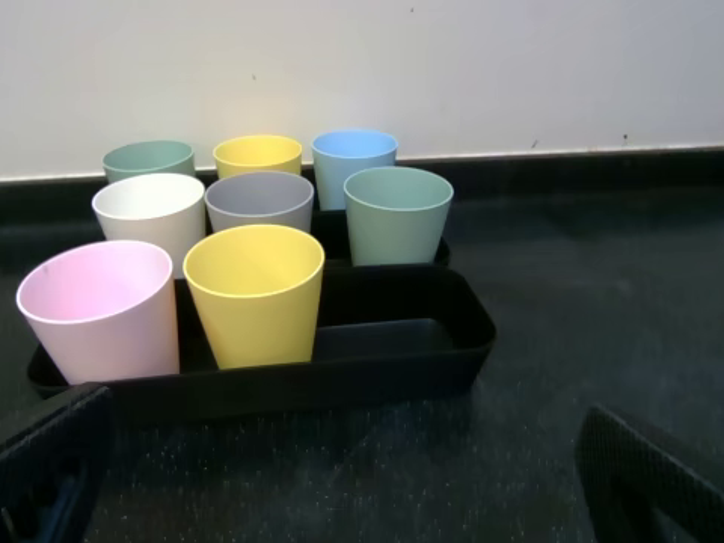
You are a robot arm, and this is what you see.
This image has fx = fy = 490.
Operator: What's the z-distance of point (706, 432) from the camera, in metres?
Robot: 0.287 m from the camera.
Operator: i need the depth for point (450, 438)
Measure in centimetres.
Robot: Its depth is about 27.3 cm.
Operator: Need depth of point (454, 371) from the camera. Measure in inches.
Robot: That's 11.0 in.
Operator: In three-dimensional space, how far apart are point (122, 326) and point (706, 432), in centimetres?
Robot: That's roughly 31.7 cm.
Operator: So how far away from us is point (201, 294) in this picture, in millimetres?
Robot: Somewhere near 238 mm.
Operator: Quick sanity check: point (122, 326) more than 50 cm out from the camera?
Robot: no
